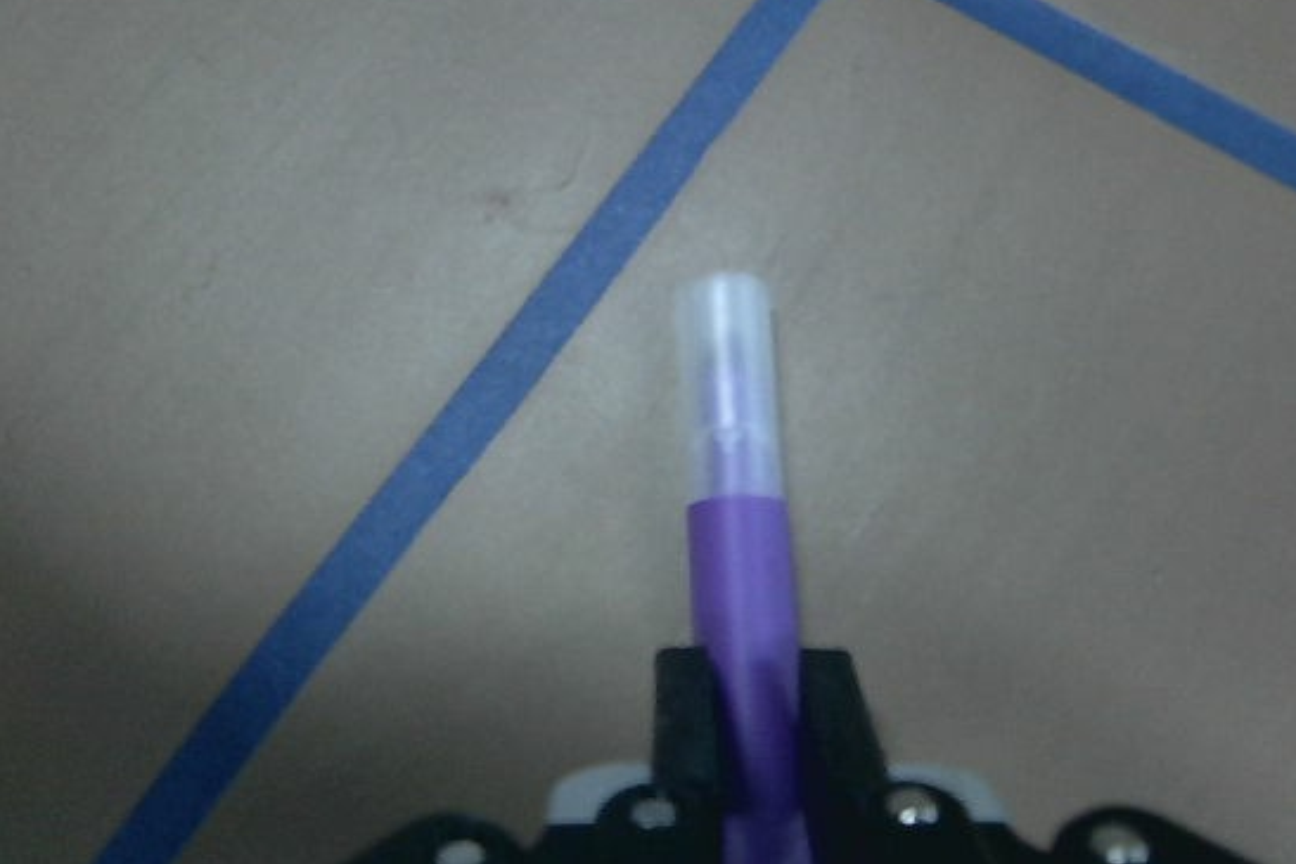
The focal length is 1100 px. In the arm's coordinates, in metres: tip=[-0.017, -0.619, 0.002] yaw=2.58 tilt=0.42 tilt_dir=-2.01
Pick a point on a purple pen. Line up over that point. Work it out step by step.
Purple pen: pixel (735, 517)
Going straight down, the gripper lands at: (765, 703)
Offset right in the image ≈ -0.003 m
Offset up in the image ≈ 0.026 m
Image right, in the arm's axes = (cos(yaw), sin(yaw)) = (cos(2.58), sin(2.58)) = (-0.846, 0.533)
Image up, in the arm's axes = (-sin(yaw), cos(yaw)) = (-0.533, -0.846)
Move = offset right × image right + offset up × image up = -0.003 × (-0.846, 0.533) + 0.026 × (-0.533, -0.846) = (-0.011, -0.024) m
Goal = tip + move = (-0.017, -0.619) + (-0.011, -0.024) = (-0.028, -0.643) m
Length of the move = √((-0.011)² + (-0.024)²) = 0.026 m
Lined up already (within 0.02 m)? 0.026 ≥ 0.02, so no
